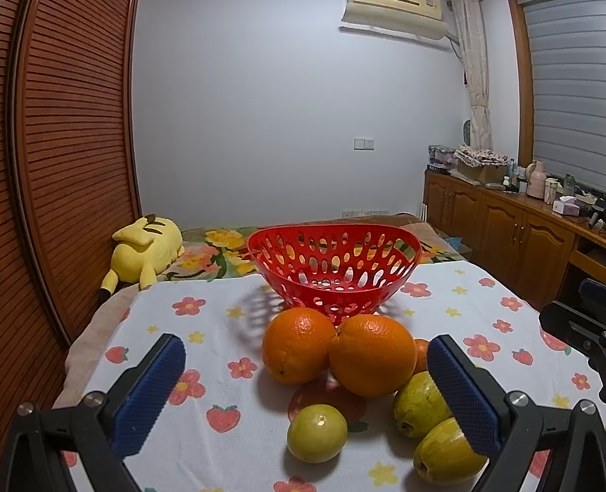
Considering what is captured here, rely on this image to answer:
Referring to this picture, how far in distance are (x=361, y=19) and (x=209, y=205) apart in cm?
191.7

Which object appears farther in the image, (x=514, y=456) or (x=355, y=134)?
(x=355, y=134)

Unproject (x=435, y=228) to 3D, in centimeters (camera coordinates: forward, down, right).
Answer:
(224.8, -15.1, 111.2)

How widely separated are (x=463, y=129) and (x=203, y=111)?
87.14 inches

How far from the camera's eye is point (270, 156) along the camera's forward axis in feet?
6.949

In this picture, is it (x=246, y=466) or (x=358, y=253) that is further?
(x=358, y=253)

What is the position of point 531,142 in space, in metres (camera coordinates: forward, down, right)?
(1.499, -0.765, 1.642)

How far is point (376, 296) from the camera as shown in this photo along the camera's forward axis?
1.056 feet

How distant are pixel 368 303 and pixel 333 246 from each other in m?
0.198

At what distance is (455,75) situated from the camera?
200.5 cm

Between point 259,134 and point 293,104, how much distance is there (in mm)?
343

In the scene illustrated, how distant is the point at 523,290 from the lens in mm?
1287

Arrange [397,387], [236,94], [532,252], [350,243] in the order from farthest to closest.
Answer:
[236,94], [532,252], [350,243], [397,387]

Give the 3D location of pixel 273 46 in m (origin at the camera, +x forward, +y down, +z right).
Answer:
(1.788, -1.495, -0.229)

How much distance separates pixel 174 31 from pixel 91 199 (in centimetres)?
171.8

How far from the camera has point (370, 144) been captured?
86.00 inches

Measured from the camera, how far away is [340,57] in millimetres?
1883

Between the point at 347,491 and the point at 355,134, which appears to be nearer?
the point at 347,491

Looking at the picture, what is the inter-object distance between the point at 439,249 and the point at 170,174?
6.351 ft

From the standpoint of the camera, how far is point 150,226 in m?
1.069

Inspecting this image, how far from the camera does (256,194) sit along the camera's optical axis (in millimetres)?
2211

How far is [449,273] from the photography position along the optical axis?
0.519 m

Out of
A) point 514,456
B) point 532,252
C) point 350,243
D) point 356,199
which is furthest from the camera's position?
point 356,199
